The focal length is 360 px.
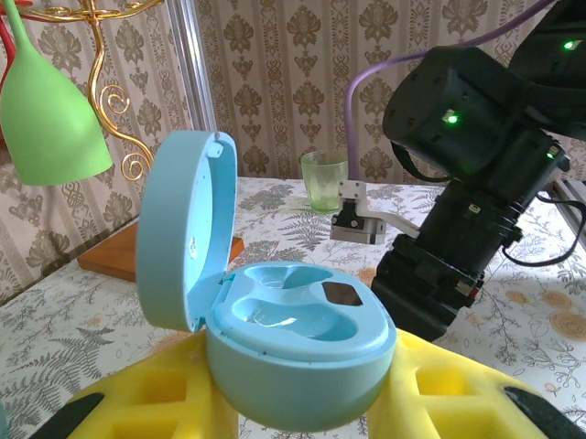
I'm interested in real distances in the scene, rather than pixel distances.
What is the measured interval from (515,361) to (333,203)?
352 millimetres

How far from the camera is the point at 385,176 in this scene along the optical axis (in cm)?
75.7

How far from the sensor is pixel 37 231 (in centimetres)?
50.8

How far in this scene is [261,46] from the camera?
72.1 cm

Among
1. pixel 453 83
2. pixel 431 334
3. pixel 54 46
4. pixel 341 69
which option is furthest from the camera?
pixel 341 69

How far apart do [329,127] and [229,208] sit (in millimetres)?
675

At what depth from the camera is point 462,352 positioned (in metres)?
0.331

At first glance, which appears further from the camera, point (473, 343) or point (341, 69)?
point (341, 69)

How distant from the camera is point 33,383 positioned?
1.120 feet

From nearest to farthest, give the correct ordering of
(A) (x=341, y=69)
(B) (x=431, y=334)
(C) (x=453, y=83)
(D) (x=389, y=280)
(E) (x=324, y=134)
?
(C) (x=453, y=83) < (B) (x=431, y=334) < (D) (x=389, y=280) < (A) (x=341, y=69) < (E) (x=324, y=134)

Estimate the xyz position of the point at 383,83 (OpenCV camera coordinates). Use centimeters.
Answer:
(16.4, -25.7, 66.9)

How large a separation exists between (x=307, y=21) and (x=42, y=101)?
514mm

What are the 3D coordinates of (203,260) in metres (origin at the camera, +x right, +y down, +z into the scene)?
(-0.027, 0.012, 0.105)

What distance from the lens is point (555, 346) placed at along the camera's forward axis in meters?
0.328

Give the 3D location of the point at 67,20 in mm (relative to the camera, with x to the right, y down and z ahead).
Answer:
(-241, -210, 371)

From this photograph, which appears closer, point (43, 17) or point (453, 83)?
point (453, 83)

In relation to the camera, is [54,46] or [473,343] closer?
[473,343]

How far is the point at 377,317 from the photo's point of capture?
7.6cm

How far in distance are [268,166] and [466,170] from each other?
2.112ft

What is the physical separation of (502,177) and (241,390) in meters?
0.240

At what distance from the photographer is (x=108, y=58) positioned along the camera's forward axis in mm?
597

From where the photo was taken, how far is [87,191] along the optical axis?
1.910ft

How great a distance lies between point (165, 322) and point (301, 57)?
716 mm
